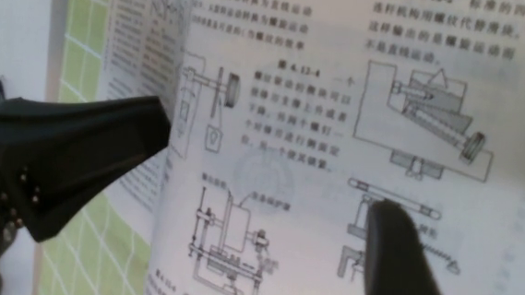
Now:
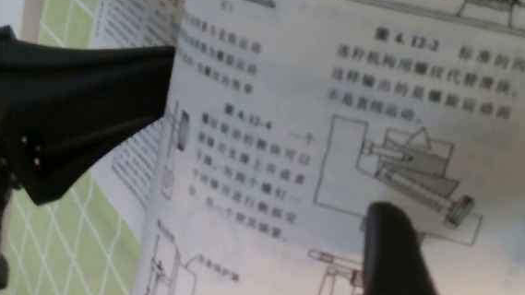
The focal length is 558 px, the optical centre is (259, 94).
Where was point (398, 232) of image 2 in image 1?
on the gripper
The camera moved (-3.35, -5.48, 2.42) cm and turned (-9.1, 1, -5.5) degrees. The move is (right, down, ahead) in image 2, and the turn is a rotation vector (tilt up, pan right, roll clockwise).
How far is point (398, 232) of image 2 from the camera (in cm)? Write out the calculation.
In image 1: it moves with the camera, so can't triangulate
Depth ≈ 10.0 cm
